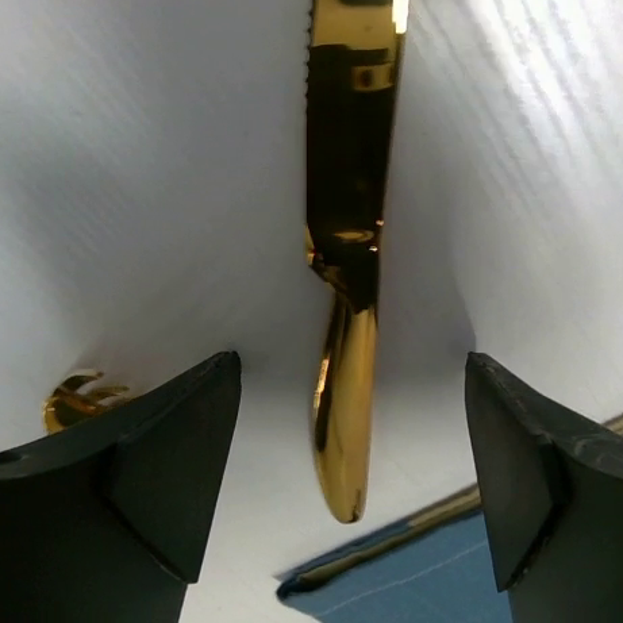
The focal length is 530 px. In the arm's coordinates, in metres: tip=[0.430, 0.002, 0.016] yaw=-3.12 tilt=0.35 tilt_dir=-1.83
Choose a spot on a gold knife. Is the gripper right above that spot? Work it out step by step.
Gold knife: pixel (358, 8)
Where the gripper would land: (349, 363)
Gap right in the picture ≈ 0.003 m
Gap up in the picture ≈ 0.088 m
Picture right, in the arm's axes = (cos(yaw), sin(yaw)) = (cos(-3.12), sin(-3.12)) = (-1.000, -0.022)
Picture up, in the arm's axes = (-sin(yaw), cos(yaw)) = (0.022, -1.000)
Move = gap right · picture right + gap up · picture up = 0.003 · (-1.000, -0.022) + 0.088 · (0.022, -1.000) = (-0.001, -0.088) m
New position = tip + move = (0.430, 0.002) + (-0.001, -0.088) = (0.429, -0.086) m
Length of the move = √((-0.001)² + (-0.088)²) = 0.088 m
Lined up (within 0.02 m)? 0.088 ≥ 0.02, so no
